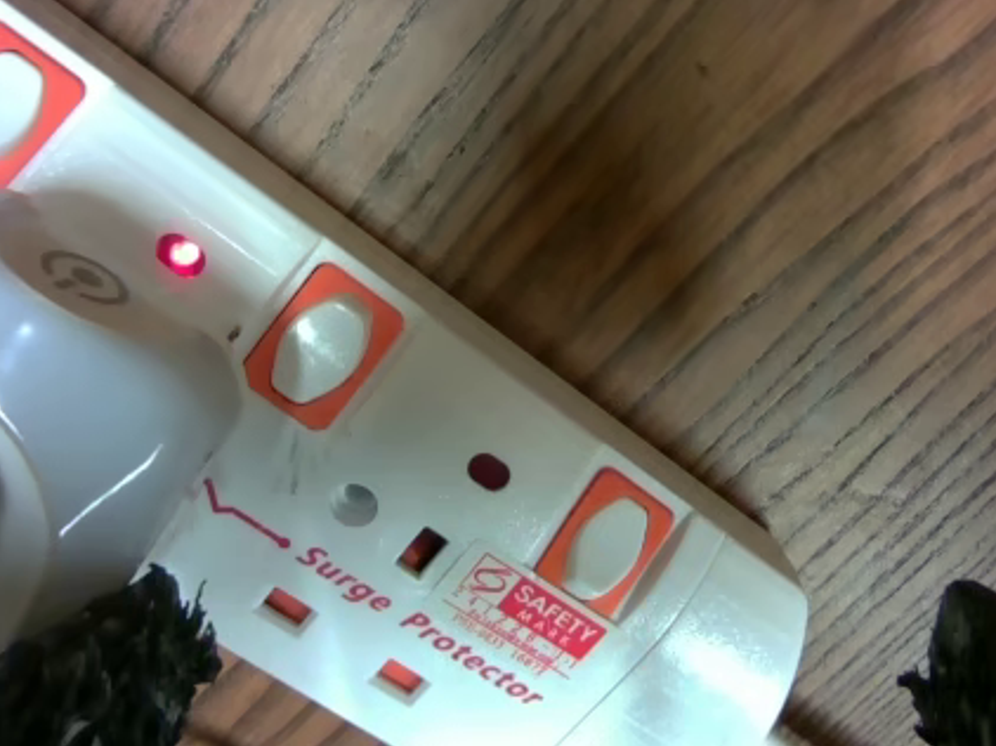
pointing at the small red light at (180, 253): required horizontal and vertical move -> Left: 0.06 m, up: 0.04 m
From the fingertips, how far forward (along the gripper axis) is the small red light at (180, 253)? -> 0.03 m
